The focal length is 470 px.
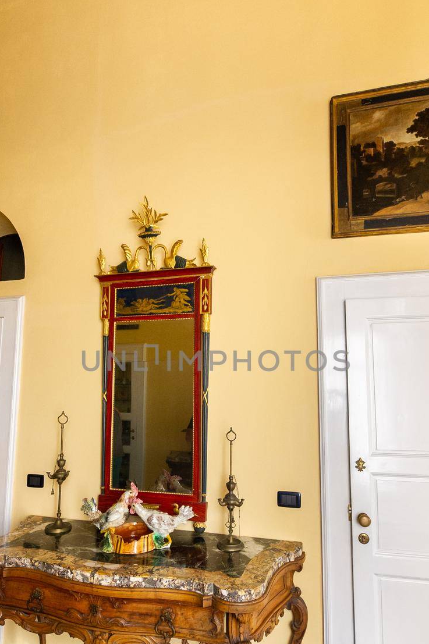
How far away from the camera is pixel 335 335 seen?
246 cm

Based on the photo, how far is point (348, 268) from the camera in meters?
2.51

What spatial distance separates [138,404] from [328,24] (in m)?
2.43

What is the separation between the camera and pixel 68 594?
1.99 meters

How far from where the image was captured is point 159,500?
257 cm

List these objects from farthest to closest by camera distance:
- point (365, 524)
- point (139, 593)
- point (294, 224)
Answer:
point (294, 224) > point (365, 524) > point (139, 593)

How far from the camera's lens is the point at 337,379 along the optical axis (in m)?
2.41

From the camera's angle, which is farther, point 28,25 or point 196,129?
point 28,25

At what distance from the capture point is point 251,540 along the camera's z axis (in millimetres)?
2355

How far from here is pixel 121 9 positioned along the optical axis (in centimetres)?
335

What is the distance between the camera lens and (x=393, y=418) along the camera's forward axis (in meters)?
2.29

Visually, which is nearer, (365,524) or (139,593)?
(139,593)

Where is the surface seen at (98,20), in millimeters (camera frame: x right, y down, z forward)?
(-799, -2057, 3400)

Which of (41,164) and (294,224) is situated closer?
(294,224)

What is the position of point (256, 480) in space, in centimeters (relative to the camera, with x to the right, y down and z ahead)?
(22, 85, 246)

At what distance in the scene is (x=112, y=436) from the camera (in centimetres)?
276

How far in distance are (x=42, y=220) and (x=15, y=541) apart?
6.71 ft

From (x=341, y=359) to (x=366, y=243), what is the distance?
0.62 metres

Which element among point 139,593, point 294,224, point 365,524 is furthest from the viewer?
point 294,224

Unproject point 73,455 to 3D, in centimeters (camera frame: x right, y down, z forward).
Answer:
(-87, 83, 285)

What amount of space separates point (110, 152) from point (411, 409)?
2.41 meters

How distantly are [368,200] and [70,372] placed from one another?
2012 mm

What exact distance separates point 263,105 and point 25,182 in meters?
1.71
